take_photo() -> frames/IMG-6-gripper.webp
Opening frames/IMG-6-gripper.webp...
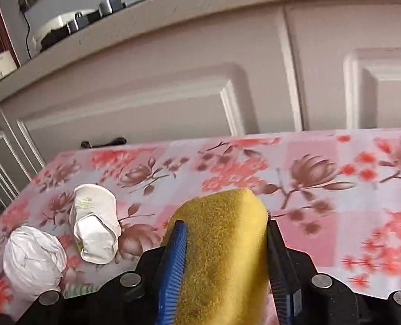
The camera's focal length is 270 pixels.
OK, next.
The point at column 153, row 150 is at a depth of 15.7 inches.
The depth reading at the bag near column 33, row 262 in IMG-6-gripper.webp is 7.6 inches.
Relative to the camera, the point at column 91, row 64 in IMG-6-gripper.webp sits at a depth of 15.6 inches.
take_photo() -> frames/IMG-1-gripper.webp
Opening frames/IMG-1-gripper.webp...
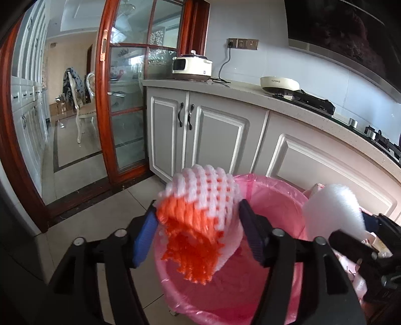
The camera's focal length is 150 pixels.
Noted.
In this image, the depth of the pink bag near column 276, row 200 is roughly 9.6 inches.
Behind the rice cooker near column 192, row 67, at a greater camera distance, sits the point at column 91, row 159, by 22.6 inches.
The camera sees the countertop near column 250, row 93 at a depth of 18.5 inches.
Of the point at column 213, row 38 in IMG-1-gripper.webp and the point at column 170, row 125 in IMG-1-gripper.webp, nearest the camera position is the point at column 170, row 125 in IMG-1-gripper.webp.
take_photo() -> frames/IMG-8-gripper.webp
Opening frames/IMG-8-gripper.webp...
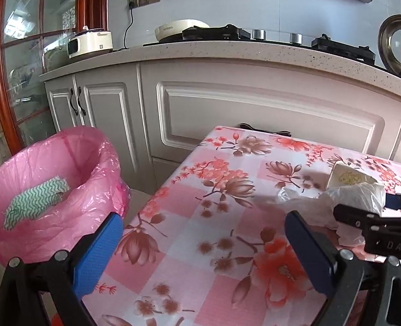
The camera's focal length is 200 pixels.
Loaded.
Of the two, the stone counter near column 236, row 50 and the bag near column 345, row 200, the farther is the stone counter.
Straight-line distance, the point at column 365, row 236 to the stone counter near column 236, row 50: 15.5 inches.
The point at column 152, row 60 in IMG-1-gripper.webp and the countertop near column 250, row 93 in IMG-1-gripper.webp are 35.8 inches apart.
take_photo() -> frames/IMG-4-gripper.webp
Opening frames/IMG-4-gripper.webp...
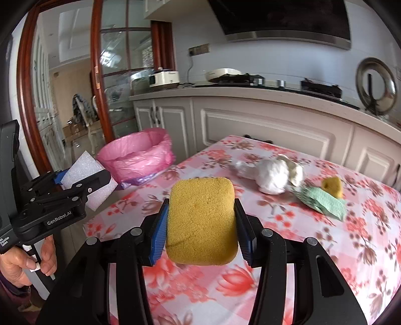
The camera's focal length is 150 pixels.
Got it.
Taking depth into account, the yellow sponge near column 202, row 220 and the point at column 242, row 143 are 19.7 inches apart.
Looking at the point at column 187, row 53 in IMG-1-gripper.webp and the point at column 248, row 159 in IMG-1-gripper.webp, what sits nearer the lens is the point at column 248, row 159 in IMG-1-gripper.webp.
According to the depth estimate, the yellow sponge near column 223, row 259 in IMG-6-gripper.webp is 4.0 inches from the camera.
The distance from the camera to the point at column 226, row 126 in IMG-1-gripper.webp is 24.1 inches.
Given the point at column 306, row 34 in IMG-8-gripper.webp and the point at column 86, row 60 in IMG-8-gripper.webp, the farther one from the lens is the point at column 306, row 34 in IMG-8-gripper.webp.
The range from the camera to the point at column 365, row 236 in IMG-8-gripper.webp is 4.7 inches.
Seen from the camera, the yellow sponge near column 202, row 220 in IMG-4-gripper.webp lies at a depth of 3.9 inches.
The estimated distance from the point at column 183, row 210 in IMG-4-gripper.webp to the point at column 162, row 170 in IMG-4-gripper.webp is 13.4 inches.
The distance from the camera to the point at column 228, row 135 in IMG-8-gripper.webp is 16.7 inches.
